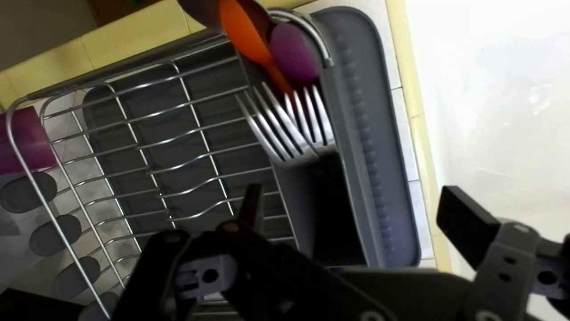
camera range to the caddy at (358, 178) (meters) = 0.238
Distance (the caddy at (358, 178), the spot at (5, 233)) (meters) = 0.454
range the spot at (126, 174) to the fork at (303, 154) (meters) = 0.303
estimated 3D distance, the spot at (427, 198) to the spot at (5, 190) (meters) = 0.480
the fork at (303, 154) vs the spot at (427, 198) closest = fork at (303, 154)
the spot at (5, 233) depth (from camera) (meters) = 0.415
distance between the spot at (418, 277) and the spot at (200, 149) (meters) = 0.329
